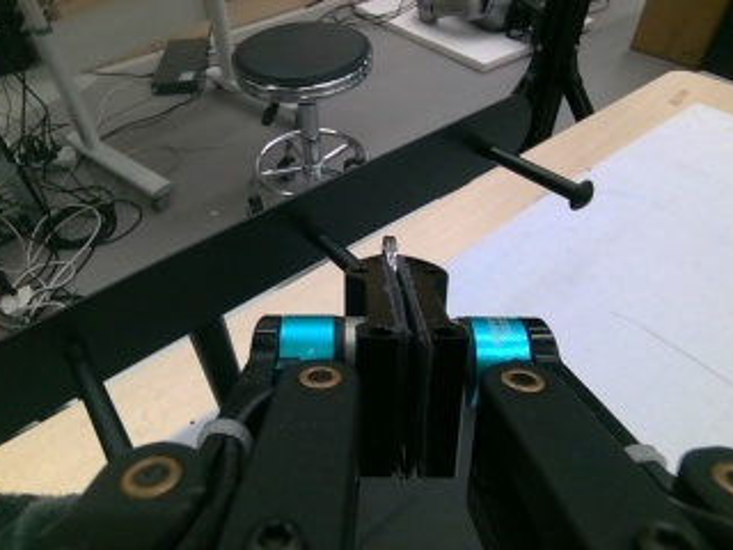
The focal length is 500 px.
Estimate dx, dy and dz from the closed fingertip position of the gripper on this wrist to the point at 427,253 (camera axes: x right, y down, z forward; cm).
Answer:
(4.5, -2.5, 30.1)

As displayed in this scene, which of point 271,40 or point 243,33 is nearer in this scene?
point 271,40

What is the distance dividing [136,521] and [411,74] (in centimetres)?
214.0

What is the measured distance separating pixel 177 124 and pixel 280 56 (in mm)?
857

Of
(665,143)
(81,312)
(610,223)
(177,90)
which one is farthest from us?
(177,90)

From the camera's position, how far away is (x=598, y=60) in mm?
2096

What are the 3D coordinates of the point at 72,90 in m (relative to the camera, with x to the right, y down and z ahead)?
(-0.859, -0.538, 1.401)

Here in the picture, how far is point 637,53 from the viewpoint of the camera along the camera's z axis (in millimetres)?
2129

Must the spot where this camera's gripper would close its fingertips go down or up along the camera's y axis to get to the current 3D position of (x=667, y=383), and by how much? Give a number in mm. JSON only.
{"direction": "down", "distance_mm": 60}

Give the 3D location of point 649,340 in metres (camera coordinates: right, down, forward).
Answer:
(0.187, 0.043, 0.337)

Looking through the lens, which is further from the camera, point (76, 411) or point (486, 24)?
point (486, 24)

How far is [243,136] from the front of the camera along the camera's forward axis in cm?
171.1

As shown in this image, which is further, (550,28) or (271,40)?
(550,28)

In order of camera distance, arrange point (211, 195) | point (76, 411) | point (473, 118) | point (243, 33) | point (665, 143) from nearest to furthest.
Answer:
point (473, 118), point (76, 411), point (665, 143), point (211, 195), point (243, 33)

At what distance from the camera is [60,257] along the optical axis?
1.296m

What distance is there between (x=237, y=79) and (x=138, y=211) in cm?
58.8

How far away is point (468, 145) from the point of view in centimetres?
16.2

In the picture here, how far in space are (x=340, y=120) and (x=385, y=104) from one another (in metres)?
0.197

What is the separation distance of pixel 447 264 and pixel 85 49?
150.0 cm

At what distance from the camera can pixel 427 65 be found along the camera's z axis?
6.759 ft

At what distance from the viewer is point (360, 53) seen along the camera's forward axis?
3.580 ft

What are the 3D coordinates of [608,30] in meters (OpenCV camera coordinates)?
(1.101, -1.116, 2.306)

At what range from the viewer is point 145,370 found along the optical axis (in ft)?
1.125

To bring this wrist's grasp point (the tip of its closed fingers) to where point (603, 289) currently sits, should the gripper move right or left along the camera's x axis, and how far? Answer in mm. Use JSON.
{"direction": "right", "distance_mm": 167}

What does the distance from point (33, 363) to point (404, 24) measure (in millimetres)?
2462

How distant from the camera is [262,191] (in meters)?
1.465

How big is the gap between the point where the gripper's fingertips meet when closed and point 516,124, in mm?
93
